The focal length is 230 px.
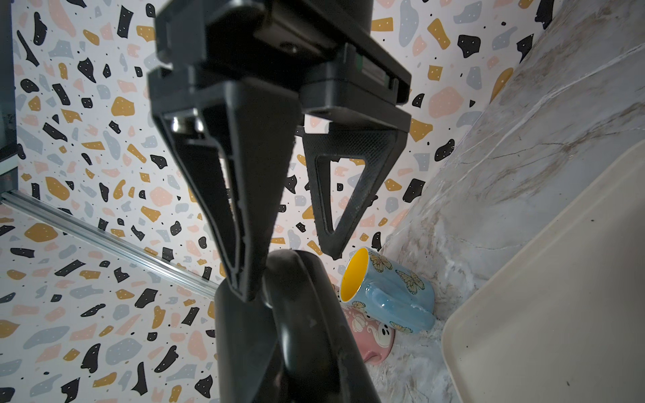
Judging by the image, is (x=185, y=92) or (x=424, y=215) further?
(x=424, y=215)

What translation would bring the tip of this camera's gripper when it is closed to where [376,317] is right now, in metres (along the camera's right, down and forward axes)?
(0.083, 0.090, 0.229)

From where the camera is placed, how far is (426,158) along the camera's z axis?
19.69 inches

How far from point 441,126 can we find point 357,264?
32.8 centimetres

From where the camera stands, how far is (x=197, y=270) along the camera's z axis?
691 millimetres

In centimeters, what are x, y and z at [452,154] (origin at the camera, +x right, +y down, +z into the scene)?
(26.6, -10.6, 44.9)

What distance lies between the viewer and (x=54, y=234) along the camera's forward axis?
0.625 m

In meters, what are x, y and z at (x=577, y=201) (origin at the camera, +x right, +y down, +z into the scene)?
(0.233, -0.009, 0.204)

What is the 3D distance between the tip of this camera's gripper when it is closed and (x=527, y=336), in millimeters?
224

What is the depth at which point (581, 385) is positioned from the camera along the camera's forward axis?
0.161 metres

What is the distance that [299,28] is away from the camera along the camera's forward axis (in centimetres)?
6.5

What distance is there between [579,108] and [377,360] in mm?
403

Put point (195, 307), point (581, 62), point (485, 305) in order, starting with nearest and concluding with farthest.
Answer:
point (485, 305) → point (581, 62) → point (195, 307)

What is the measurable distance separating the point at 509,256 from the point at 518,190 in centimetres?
8.1

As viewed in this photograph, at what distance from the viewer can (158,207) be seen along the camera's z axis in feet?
2.032

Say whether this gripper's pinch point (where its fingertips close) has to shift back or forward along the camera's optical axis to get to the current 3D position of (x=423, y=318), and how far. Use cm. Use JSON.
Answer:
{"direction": "forward", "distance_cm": 17.1}

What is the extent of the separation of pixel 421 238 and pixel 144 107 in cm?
66.2

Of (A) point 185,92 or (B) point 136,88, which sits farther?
(B) point 136,88

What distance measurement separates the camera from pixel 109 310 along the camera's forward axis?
1.831 ft

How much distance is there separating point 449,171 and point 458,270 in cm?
20.1

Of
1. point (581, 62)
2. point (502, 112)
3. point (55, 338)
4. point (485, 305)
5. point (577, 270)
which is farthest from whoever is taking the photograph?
point (55, 338)

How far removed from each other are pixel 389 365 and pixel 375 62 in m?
0.394

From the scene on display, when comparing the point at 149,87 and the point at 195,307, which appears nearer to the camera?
the point at 149,87

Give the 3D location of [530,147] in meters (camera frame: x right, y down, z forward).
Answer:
(0.273, -0.077, 0.290)

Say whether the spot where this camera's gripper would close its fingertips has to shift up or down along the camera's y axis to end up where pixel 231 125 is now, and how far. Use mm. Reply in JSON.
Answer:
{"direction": "up", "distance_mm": 71}

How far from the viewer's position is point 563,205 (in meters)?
0.225

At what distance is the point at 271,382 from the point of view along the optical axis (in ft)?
0.212
